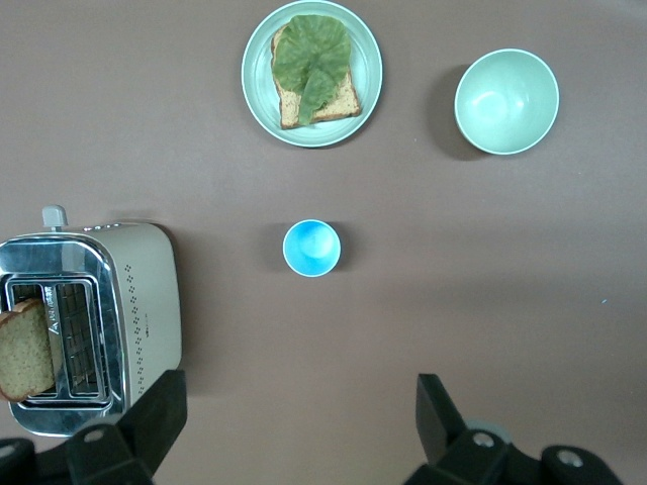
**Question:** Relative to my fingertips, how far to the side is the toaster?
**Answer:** Left: 24.3 cm

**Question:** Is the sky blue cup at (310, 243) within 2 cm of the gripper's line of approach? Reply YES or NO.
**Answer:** NO

